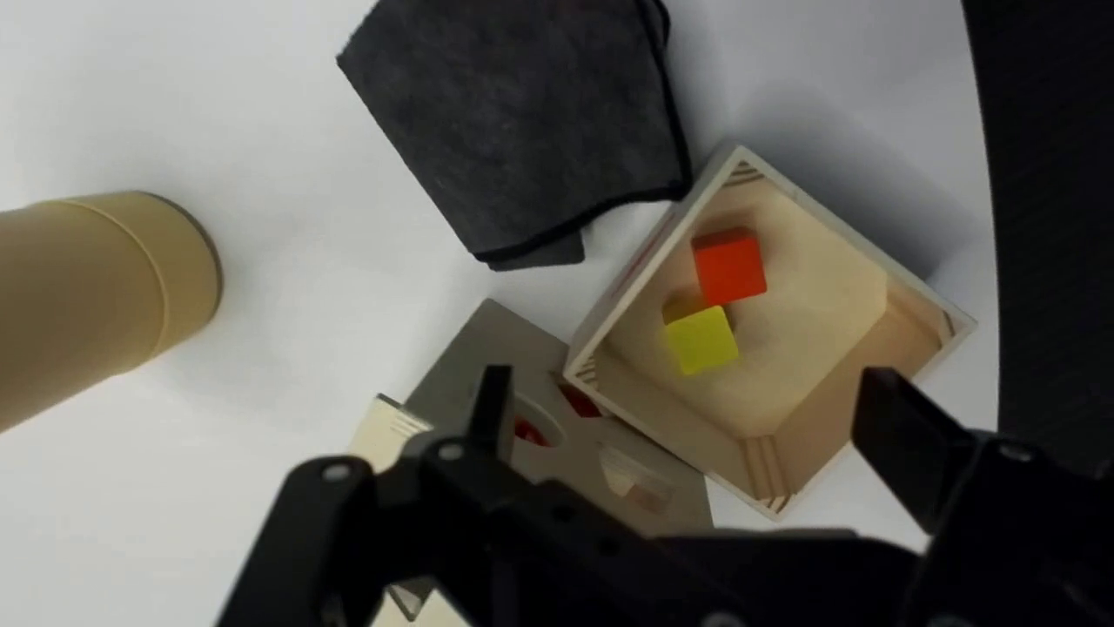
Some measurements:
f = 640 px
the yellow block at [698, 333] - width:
0.031 m
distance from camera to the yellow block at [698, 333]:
0.326 m
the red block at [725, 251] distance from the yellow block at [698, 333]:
0.047 m
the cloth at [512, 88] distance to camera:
0.288 m
